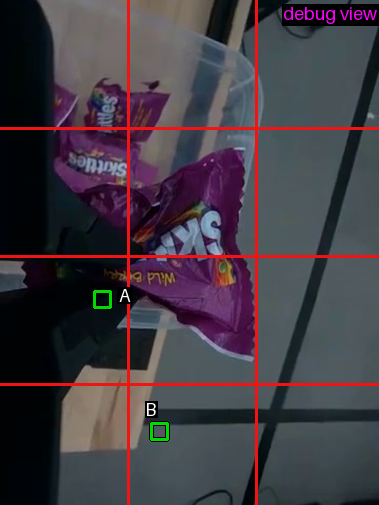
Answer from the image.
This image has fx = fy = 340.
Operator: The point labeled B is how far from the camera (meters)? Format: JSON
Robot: {"value_m": 1.46}
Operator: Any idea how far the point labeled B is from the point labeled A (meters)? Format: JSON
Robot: {"value_m": 1.57}
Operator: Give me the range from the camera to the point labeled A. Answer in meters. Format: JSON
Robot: {"value_m": 0.08}
